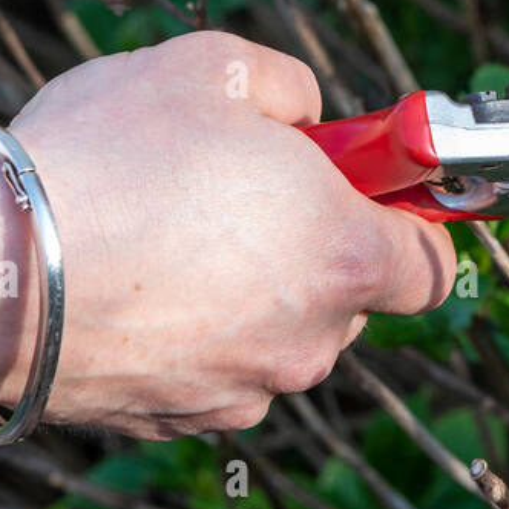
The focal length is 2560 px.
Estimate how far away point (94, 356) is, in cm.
56.9
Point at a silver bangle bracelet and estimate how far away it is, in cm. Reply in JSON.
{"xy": [49, 281], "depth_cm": 54.9}
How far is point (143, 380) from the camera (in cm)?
57.9
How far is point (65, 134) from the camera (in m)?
0.58
